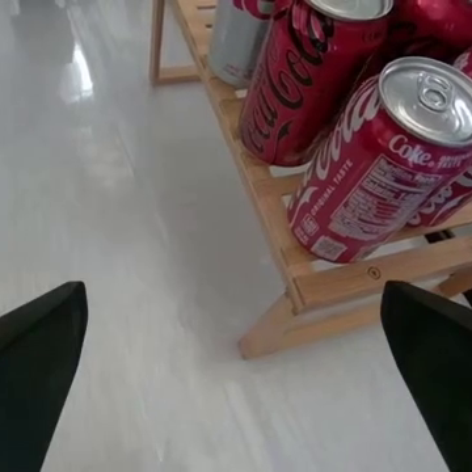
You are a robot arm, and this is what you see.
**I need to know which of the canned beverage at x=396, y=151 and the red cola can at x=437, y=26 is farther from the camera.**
the red cola can

